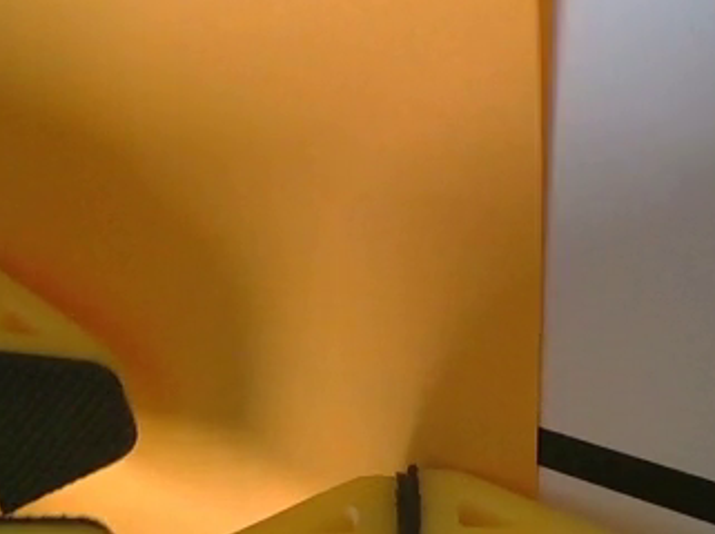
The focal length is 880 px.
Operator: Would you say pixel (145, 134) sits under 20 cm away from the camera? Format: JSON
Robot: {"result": true}
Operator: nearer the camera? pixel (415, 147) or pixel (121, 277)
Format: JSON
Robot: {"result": "pixel (415, 147)"}
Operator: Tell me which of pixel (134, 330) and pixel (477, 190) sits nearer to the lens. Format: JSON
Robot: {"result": "pixel (477, 190)"}
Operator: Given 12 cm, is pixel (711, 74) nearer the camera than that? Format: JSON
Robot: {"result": true}
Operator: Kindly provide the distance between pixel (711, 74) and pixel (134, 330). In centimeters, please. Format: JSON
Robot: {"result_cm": 8.0}
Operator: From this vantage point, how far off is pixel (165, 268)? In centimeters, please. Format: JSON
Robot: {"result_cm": 11.3}
